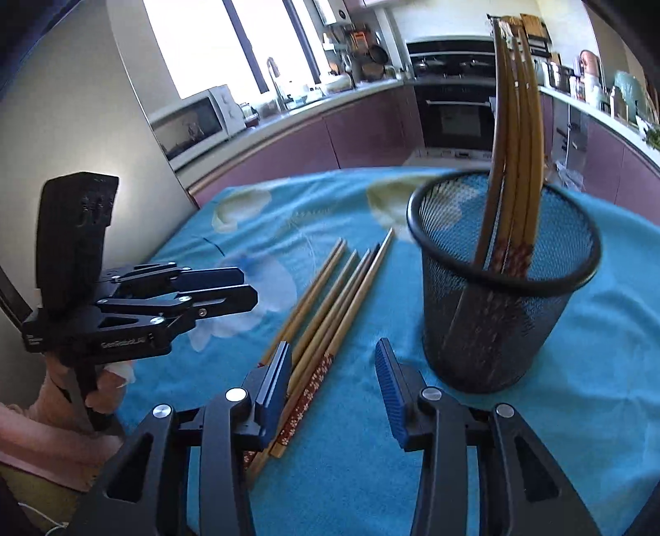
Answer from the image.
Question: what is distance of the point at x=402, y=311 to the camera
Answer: 179 millimeters

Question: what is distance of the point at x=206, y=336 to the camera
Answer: 219 millimeters

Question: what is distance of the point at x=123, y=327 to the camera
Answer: 87 millimeters

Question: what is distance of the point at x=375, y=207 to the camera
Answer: 284 millimeters

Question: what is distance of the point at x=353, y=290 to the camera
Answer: 205 millimeters

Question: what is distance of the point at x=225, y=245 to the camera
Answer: 331 millimeters

